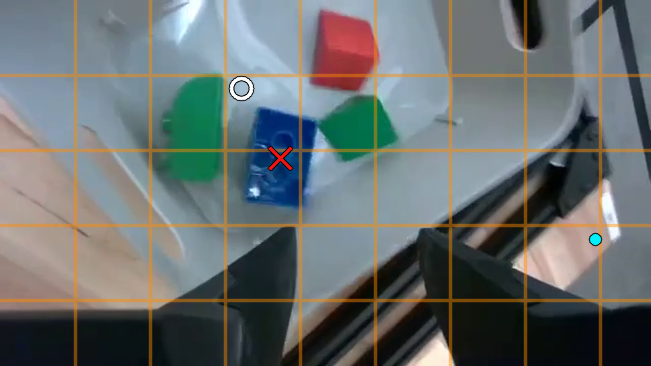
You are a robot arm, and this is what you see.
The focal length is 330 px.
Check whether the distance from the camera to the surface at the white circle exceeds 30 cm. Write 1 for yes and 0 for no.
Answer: 0
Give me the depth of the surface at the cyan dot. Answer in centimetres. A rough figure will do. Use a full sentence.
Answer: The range from the camera to the surface at the cyan dot is 34 cm.
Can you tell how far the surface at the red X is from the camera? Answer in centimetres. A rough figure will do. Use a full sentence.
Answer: Seen from the camera, the surface at the red X lies at a depth of 16 cm.
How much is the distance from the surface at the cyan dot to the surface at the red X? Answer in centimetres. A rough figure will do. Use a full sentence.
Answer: The straight-line distance between the surface at the cyan dot and the surface at the red X is 35 cm.
